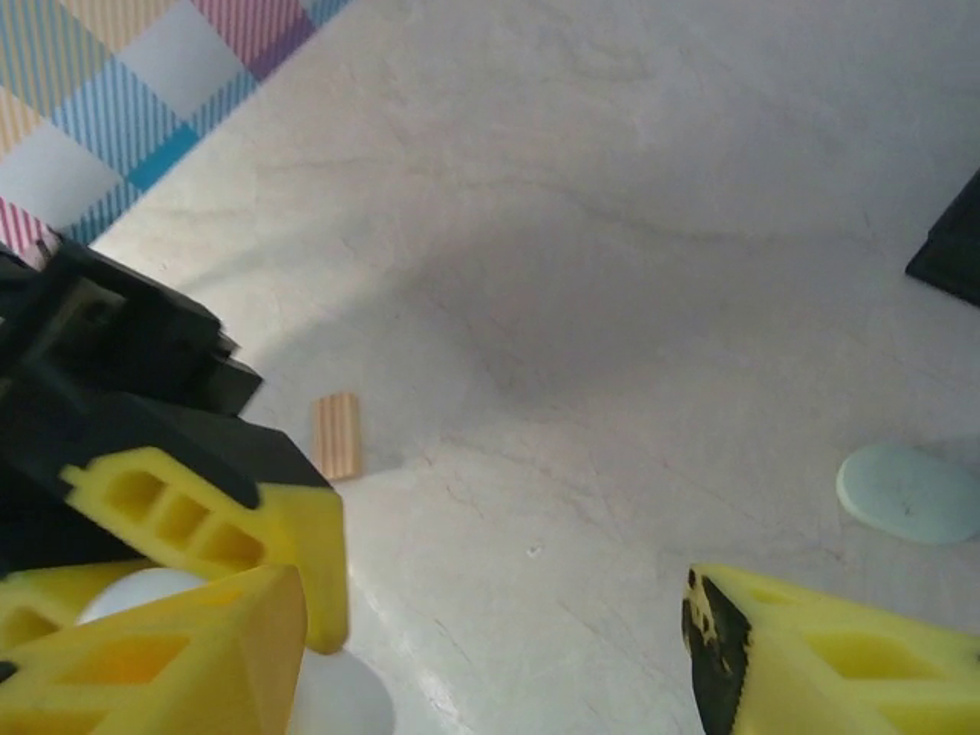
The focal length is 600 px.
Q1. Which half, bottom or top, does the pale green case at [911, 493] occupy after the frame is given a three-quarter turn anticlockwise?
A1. bottom

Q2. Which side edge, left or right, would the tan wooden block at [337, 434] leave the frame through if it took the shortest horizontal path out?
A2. left

